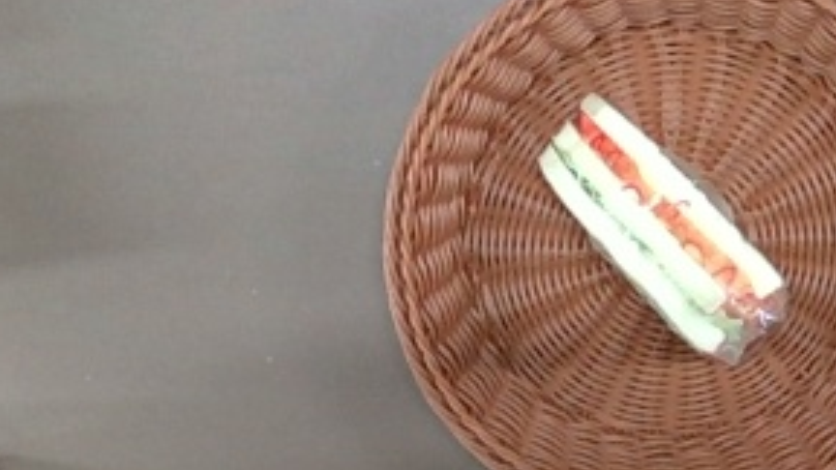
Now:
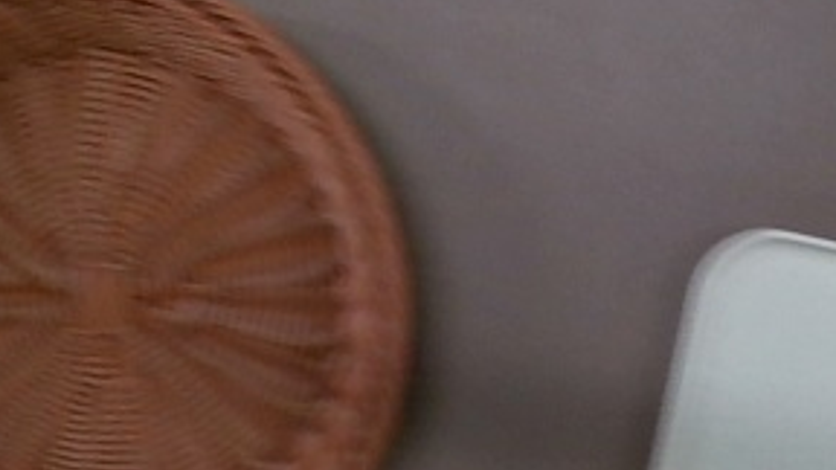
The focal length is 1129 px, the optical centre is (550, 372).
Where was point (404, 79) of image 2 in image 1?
out of view
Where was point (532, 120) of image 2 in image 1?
out of view
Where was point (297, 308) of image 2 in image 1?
out of view
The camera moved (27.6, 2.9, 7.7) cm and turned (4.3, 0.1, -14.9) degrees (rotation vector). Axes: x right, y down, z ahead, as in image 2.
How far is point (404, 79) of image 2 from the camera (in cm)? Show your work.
Match in image 1: out of view, so can't triangulate
Estimated depth ≈ 50.1 cm
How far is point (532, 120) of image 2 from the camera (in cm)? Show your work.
Match in image 1: out of view, so can't triangulate
Estimated depth ≈ 50.0 cm
